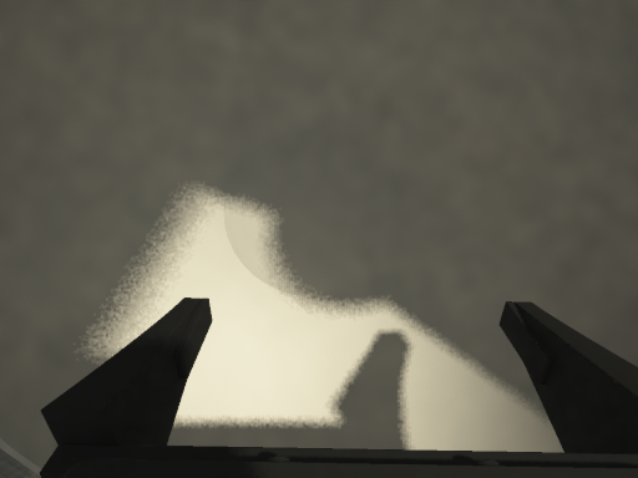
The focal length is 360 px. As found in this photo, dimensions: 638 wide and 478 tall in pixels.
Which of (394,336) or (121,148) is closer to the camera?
(121,148)

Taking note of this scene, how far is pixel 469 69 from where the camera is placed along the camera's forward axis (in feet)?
0.340

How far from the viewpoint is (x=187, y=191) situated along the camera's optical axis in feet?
0.466

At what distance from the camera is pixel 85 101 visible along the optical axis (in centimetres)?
9.8

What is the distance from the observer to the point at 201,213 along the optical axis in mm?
148

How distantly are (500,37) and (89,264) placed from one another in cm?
14.2

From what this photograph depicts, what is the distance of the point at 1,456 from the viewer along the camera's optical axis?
22.7 centimetres

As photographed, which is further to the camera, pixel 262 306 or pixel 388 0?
pixel 262 306

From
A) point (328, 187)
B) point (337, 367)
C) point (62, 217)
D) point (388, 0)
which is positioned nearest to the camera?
point (388, 0)

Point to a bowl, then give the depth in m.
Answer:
(315, 208), 0.150 m

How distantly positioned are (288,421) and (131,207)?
108 mm

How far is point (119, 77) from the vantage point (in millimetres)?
99

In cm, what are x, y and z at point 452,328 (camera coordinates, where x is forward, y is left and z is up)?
(15.1, -5.6, -3.7)

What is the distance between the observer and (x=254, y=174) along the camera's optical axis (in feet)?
0.471

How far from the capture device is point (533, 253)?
0.413 ft

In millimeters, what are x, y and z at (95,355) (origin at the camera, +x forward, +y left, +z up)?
(128, 79, -41)

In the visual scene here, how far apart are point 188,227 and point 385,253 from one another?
0.084m

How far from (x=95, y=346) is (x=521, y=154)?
0.158 m
